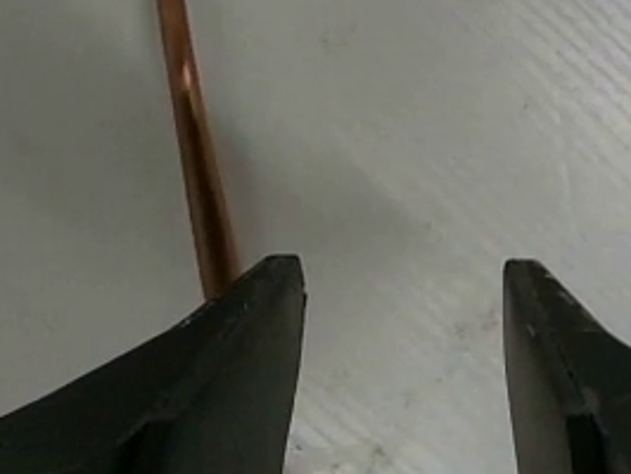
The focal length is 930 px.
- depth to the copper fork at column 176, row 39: 16.8 cm
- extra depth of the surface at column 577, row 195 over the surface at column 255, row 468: 7.1 cm
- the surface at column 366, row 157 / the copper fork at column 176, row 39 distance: 4.2 cm
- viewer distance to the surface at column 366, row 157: 18.1 cm
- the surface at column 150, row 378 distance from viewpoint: 9.7 cm
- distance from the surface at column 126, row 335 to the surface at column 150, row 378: 9.3 cm
